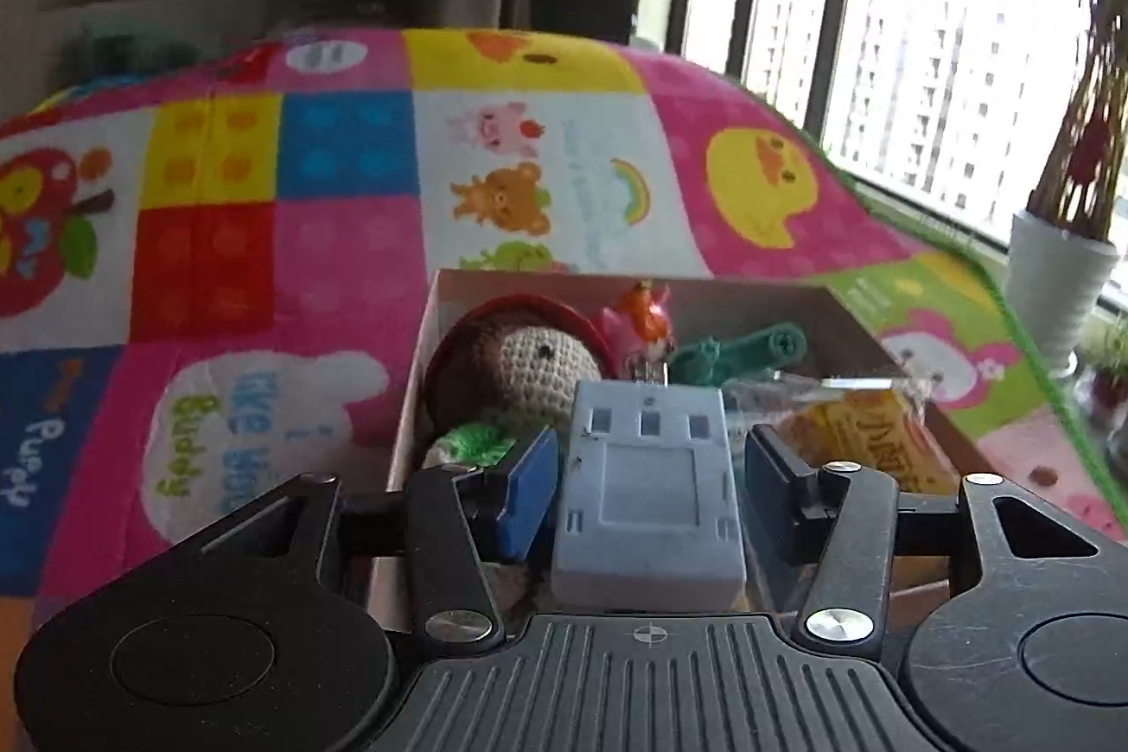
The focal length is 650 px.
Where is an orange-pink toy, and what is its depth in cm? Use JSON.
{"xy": [642, 326], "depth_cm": 27.6}
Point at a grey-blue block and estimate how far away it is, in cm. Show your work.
Pixel: (646, 473)
Endpoints: (559, 491), (739, 505)
Size in the image = √((739 − 559)² + (505 − 491)²) = 181 px
Actual size ≈ 3.6 cm
Distance from the camera = focal length × actual size / size in the image = 650 × 3.6 / 181 = 12.9 cm
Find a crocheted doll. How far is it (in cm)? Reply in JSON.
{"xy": [525, 369], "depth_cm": 21.6}
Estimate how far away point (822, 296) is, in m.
0.315
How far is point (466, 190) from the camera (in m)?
0.428
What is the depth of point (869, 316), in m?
0.449
